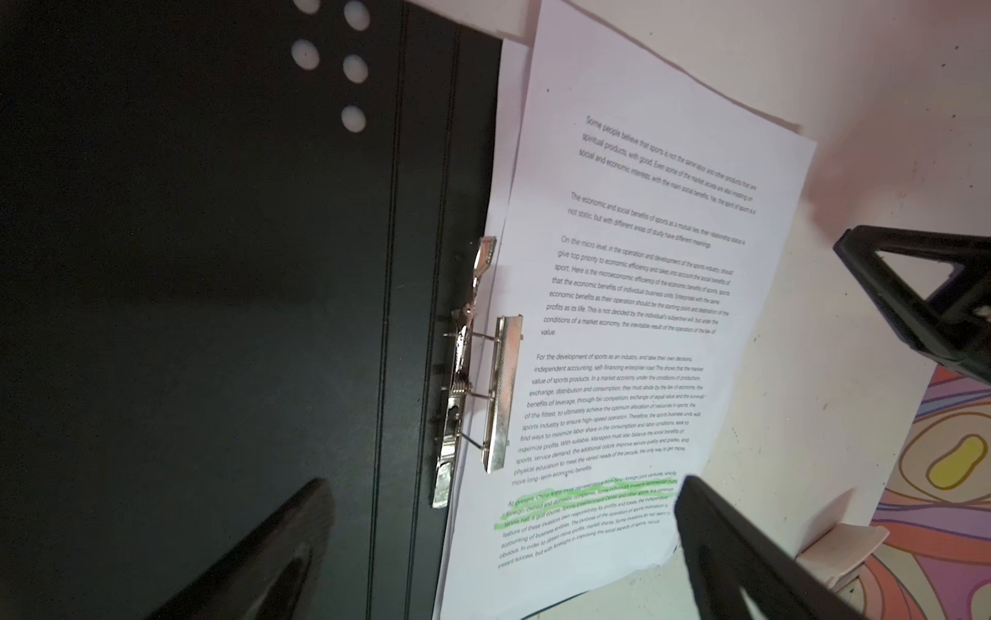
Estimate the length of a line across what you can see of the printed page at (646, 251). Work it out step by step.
True size ≈ 32.1 cm
Opposite edges: (588, 588), (678, 70)
Apparent size = √((678 − 588)² + (588 − 70)²) = 526 px
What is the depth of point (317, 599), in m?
0.163
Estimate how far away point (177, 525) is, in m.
0.130
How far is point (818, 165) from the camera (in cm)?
25.3
